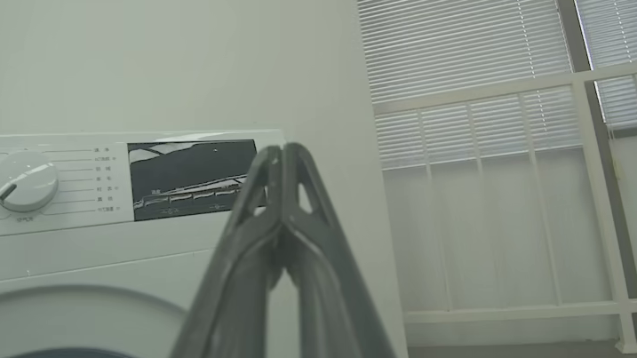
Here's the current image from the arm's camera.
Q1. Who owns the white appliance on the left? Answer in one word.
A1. Unknown

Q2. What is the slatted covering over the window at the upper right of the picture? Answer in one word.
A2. Blinds

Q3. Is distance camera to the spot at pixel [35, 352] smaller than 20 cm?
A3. No

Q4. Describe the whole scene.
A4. A white front-loading appliance with a dial and a dark display stands at the left against a pale wall. At the right are windows with slatted blinds behind a white railing. A dark gripper points into the view from the bottom centre.

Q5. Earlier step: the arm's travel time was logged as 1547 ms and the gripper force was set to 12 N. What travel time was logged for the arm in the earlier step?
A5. The logged travel time was 1547 ms.

